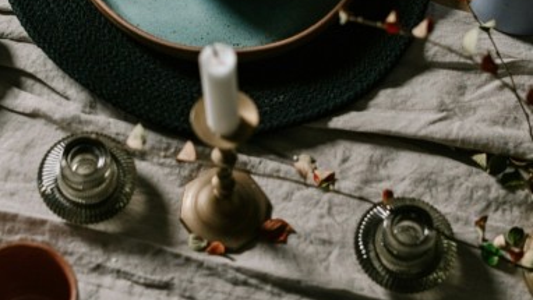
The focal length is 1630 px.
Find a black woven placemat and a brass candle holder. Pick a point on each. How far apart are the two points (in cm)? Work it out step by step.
Black woven placemat: at (159, 71), depth ~ 133.2 cm
Brass candle holder: at (225, 184), depth ~ 122.4 cm
Gap across the image ~ 9.6 cm
Depth gap = 133.2 - 122.4 = 10.8 cm
Distance = sqrt(gap across the image**2 + depth gap**2) = sqrt(9.6**2 + 10.8**2) = 14.4 cm
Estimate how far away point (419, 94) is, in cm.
132.7
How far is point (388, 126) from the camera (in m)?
1.307
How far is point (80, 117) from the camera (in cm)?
131.4
